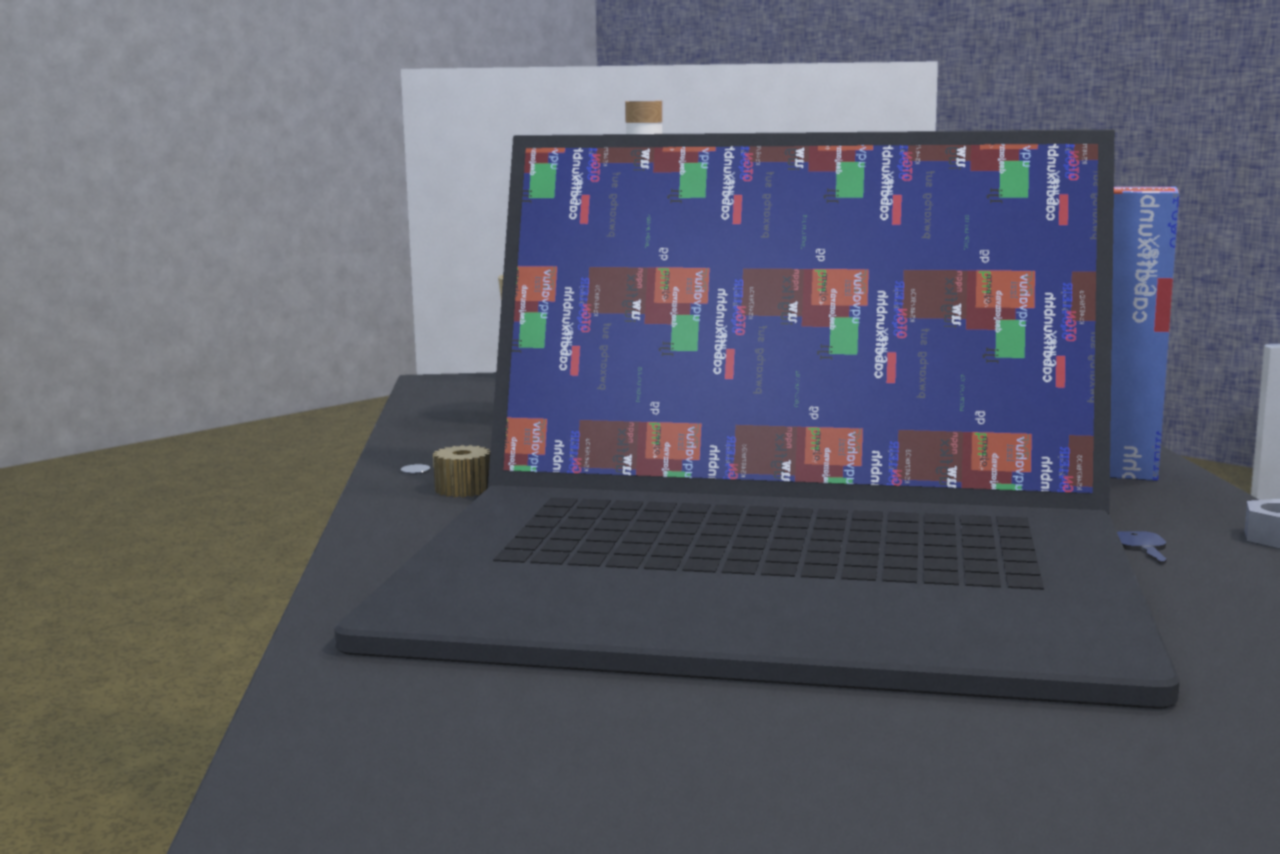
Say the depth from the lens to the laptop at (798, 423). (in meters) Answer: Approximately 0.798 metres.
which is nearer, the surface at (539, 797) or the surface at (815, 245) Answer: The surface at (539, 797).
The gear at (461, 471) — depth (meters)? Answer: Approximately 0.843 metres.
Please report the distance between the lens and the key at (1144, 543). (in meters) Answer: Approximately 0.733 metres.
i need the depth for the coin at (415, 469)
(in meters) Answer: Approximately 0.905 metres.
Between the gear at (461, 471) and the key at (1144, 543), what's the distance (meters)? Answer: Approximately 0.390 metres.
